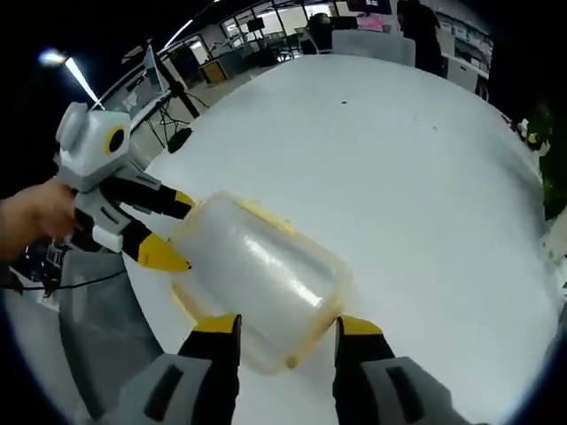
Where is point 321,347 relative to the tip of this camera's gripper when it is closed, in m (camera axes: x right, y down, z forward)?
(0.027, 0.071, 0.034)

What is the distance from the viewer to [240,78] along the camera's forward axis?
3.121 meters

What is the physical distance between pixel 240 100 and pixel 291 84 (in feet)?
0.570

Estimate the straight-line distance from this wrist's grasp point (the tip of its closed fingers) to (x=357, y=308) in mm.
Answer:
84

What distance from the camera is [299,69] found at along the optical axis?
1.818 feet

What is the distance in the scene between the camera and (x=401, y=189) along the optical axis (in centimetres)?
21.5

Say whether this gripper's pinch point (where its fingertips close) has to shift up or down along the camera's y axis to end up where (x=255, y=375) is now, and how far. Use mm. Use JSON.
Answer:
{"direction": "down", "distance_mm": 116}

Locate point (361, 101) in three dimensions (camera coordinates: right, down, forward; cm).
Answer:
(18.0, -29.1, 33.6)

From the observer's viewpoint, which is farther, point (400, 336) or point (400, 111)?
point (400, 111)

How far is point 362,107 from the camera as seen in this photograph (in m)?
0.322

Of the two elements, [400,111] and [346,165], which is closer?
[346,165]

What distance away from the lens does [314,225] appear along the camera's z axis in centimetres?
22.8

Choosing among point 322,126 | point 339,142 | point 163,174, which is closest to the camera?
point 339,142

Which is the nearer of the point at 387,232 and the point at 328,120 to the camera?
the point at 387,232

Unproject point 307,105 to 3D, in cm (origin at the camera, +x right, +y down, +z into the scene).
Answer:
(5.5, -28.3, 37.1)

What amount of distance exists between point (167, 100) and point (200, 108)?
2842 mm

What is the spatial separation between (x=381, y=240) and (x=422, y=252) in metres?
0.055

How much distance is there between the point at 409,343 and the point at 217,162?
1.410ft

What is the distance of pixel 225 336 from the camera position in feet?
0.256

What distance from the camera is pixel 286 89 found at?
454 millimetres

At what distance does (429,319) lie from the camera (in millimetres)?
138

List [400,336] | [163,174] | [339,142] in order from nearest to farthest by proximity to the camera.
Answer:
[400,336] < [339,142] < [163,174]

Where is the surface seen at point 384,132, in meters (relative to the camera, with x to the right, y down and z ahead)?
(0.180, -0.170, 0.272)

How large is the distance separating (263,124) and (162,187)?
11.27 inches

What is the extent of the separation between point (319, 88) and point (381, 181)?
0.377 meters

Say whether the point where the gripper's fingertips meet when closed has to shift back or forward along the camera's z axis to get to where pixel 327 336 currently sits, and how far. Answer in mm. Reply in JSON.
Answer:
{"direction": "forward", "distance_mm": 38}

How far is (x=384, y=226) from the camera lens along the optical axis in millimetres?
202
